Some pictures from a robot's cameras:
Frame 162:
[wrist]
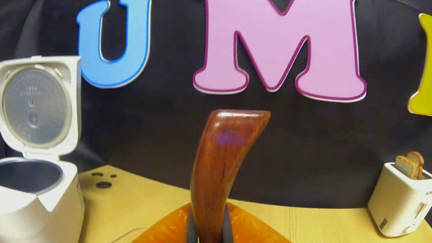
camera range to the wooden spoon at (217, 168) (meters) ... 0.086
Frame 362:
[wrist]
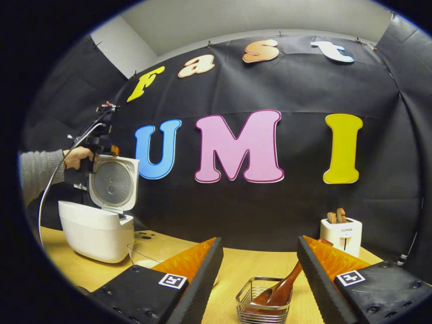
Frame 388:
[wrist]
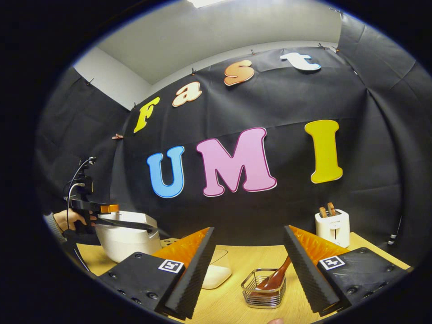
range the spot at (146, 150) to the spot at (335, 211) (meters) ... 1.179
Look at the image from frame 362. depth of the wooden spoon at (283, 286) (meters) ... 0.142
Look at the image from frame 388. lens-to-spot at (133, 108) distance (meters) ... 1.267
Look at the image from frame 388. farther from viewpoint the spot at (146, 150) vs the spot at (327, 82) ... spot at (146, 150)
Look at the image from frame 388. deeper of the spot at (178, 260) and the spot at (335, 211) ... spot at (335, 211)
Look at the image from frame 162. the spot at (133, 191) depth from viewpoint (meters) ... 0.526
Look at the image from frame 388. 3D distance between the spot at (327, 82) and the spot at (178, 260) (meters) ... 0.934
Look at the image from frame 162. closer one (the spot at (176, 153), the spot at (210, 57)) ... spot at (210, 57)
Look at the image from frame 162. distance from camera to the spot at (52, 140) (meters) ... 0.313
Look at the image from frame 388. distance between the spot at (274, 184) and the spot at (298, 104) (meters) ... 0.453
